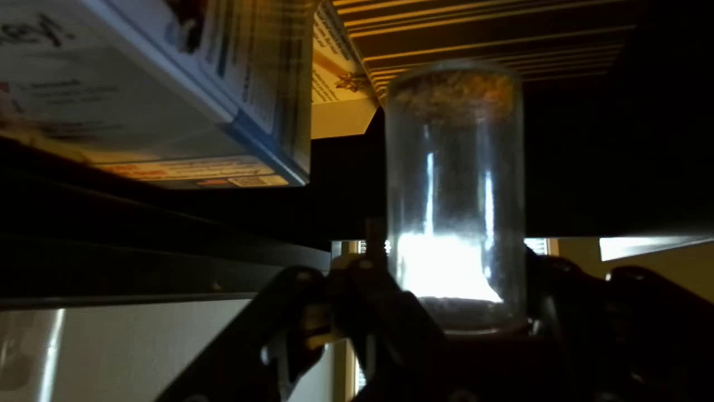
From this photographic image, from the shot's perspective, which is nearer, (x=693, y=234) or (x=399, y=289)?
(x=399, y=289)

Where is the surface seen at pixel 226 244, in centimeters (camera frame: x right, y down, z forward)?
(-7.6, 2.4, 23.0)

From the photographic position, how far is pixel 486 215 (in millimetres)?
125

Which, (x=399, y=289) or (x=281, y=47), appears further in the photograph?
(x=281, y=47)

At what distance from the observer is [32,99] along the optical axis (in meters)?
0.11

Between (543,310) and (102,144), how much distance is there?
0.488ft

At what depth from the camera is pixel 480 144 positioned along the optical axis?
12.5cm

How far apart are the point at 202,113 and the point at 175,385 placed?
2.94 inches

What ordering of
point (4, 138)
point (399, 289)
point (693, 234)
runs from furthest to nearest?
point (693, 234), point (4, 138), point (399, 289)

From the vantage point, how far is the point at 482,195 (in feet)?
0.41

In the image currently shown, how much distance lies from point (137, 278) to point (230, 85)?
8.7cm

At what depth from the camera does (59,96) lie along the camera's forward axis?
10.8cm

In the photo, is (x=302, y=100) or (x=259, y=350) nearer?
(x=259, y=350)

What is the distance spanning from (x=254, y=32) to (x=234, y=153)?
44 mm

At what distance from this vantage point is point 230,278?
0.22 meters

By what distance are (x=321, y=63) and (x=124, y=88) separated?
0.25m

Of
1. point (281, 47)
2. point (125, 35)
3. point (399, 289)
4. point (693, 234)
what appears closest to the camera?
point (125, 35)

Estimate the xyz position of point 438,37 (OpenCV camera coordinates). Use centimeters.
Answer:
(5.5, -11.9, 29.3)

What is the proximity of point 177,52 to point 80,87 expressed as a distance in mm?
28

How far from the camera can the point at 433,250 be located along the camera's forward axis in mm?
127

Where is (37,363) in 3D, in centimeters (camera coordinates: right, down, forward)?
(-15.6, 7.7, 19.8)

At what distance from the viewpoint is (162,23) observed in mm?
93

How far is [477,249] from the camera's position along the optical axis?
0.12 meters
